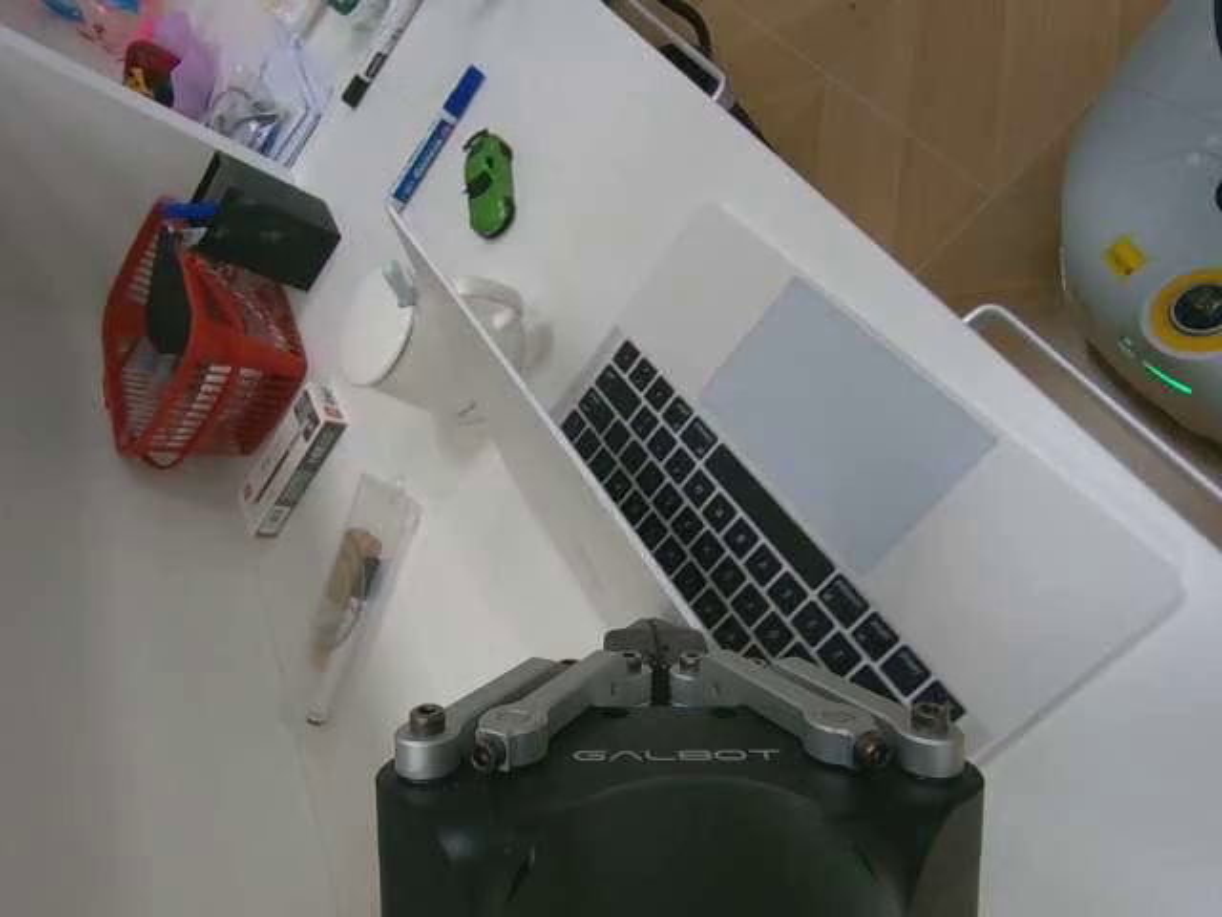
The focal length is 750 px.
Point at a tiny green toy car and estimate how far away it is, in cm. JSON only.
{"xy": [489, 157], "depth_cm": 56.4}
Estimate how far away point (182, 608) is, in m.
0.64
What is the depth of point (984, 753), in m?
0.30
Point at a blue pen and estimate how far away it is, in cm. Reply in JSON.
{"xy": [426, 153], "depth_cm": 64.2}
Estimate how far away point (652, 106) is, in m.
0.50
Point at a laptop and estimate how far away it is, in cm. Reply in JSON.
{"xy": [749, 472], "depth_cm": 38.6}
